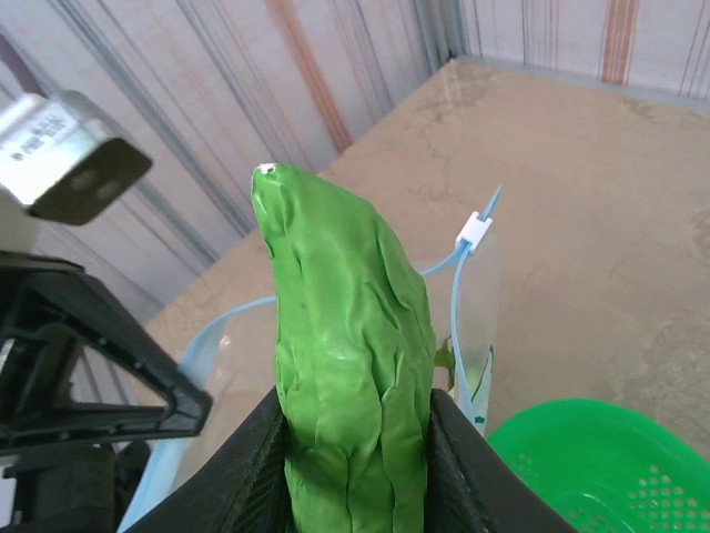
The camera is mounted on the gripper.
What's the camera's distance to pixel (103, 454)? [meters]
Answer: Approx. 0.375 metres.
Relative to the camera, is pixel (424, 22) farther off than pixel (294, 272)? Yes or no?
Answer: Yes.
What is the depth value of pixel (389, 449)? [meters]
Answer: Approx. 0.080 metres.
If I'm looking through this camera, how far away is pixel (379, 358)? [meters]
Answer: Approx. 0.080 metres.
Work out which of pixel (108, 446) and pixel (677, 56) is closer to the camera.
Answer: Pixel (108, 446).
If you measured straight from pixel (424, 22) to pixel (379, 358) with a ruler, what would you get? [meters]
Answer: Approx. 0.796 metres.
